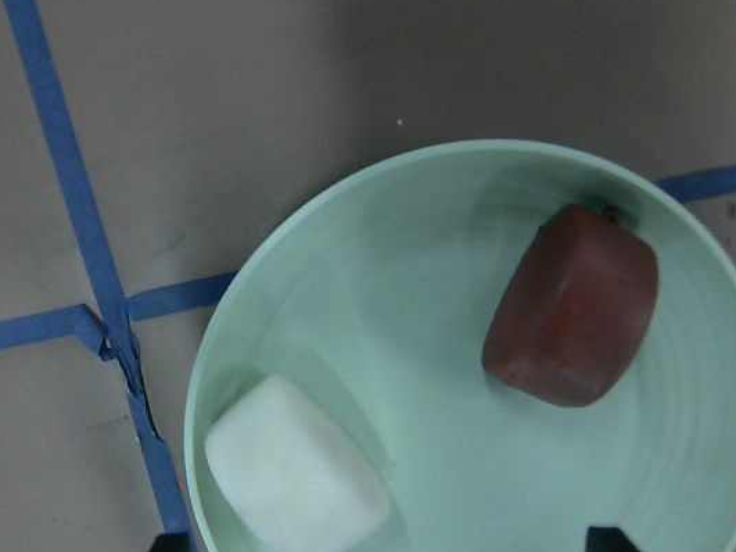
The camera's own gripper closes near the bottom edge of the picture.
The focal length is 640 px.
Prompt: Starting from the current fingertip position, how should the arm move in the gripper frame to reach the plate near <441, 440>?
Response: right by 2.6 cm, up by 0.7 cm, forward by 6.8 cm

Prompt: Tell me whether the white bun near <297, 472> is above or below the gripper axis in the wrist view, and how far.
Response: up by 0.4 cm

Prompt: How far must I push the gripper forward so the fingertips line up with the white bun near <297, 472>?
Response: around 4.4 cm

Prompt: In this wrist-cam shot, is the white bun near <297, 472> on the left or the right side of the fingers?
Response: left

